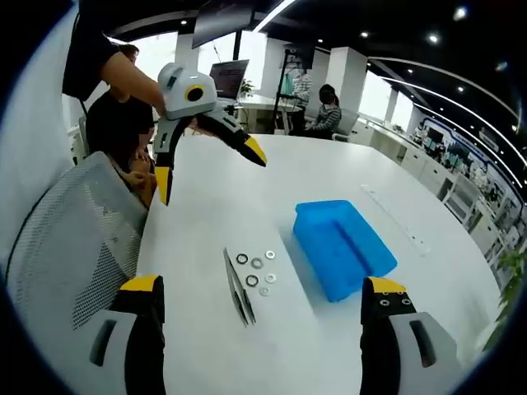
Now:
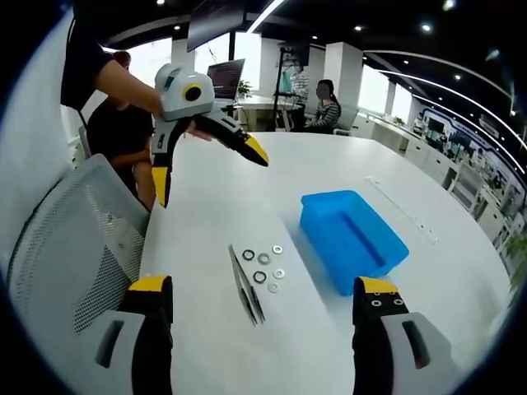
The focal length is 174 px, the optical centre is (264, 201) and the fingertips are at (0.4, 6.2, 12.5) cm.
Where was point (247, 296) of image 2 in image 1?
[239, 298]
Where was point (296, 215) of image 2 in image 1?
[289, 222]
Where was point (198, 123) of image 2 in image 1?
[199, 120]
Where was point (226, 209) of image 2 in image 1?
[223, 211]
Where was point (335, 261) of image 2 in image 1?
[325, 268]
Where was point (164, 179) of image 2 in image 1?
[166, 179]
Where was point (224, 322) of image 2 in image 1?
[216, 322]
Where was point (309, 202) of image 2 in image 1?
[303, 210]
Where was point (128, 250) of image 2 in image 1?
[126, 248]
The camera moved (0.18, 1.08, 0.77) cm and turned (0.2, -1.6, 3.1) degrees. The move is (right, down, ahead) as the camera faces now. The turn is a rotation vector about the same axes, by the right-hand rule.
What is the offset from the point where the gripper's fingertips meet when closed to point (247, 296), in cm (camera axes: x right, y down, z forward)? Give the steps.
In image 1: (239, 298)
Lens distortion: too large to triangulate
Depth ≈ 19.1 cm
Right of the camera ≈ -2.1 cm
Down from the camera ≈ 11.7 cm
Offset = (right, down, depth) − fingertips = (-2.1, 11.7, 19.1) − (0.4, 6.2, 12.5) = (-2.5, 5.5, 6.6) cm
Between the fingers? no
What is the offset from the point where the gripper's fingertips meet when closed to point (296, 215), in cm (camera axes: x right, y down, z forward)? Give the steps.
In image 1: (289, 222)
Lens distortion: small
Corrected for the turn = (289, 222) rotated by (-0.2, 1.6, -3.1) degrees = (295, 221)
Parallax in y = 221 − 215 = 6 px, too small to triangulate
Depth ≈ 31.8 cm
Right of the camera = (x − centre x) × depth / focal length = (296 − 264) × 31.8 / 174 = 5.8 cm
Down from the camera = (y − centre y) × depth / focal length = (215 − 201) × 31.8 / 174 = 2.6 cm
Offset = (right, down, depth) − fingertips = (5.8, 2.6, 31.8) − (0.4, 6.2, 12.5) = (5.4, -3.6, 19.3) cm
Between the fingers? no
